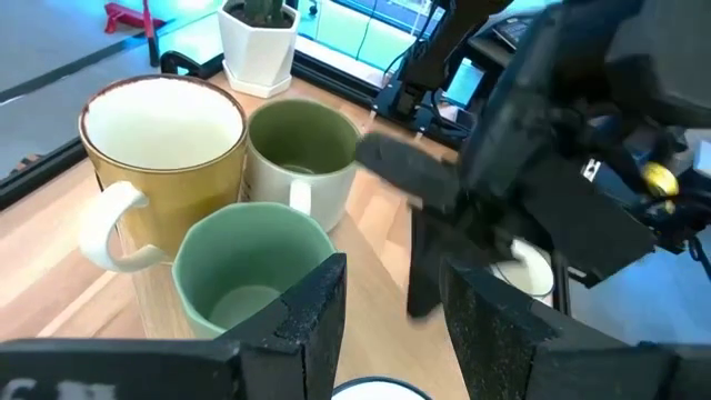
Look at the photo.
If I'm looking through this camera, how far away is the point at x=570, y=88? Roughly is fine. 17 centimeters
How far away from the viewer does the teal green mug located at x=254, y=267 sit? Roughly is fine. 26 centimeters
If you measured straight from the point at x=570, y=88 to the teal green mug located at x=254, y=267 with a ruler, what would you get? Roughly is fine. 23 centimeters
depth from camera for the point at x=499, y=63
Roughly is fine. 101 centimeters
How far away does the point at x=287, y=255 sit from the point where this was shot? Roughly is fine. 25 centimeters
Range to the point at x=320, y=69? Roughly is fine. 81 centimeters
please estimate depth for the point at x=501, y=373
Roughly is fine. 7 centimeters
